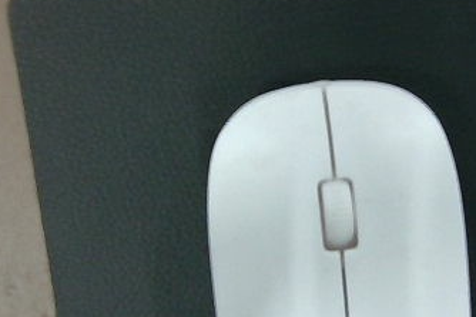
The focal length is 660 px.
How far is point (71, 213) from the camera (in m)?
0.158
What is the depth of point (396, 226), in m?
0.144
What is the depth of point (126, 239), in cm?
16.1
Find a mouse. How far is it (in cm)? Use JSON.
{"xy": [339, 239], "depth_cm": 14.2}
